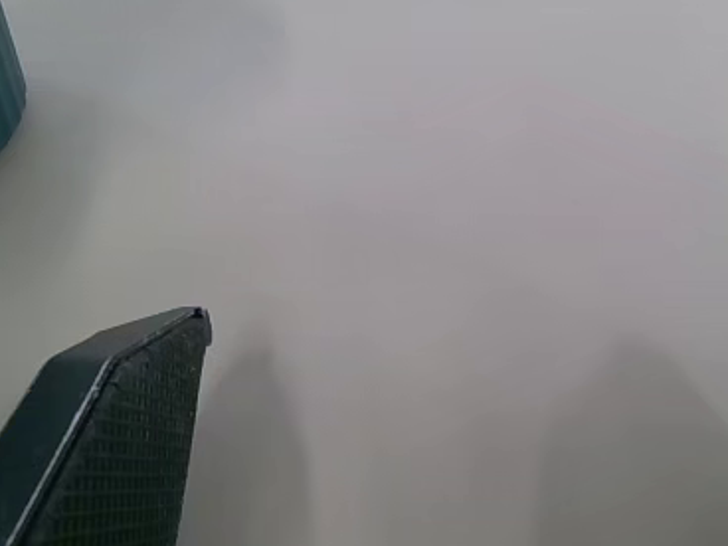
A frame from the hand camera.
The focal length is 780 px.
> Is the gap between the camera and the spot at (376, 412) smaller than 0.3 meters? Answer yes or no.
yes
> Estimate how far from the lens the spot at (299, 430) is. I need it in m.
Around 0.108 meters.
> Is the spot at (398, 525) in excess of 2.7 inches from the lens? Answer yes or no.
yes
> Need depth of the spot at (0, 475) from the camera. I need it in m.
0.061 meters, roughly.
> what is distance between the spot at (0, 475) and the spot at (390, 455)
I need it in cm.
About 5.4 centimeters.
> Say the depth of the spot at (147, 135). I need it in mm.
154 millimeters, roughly.
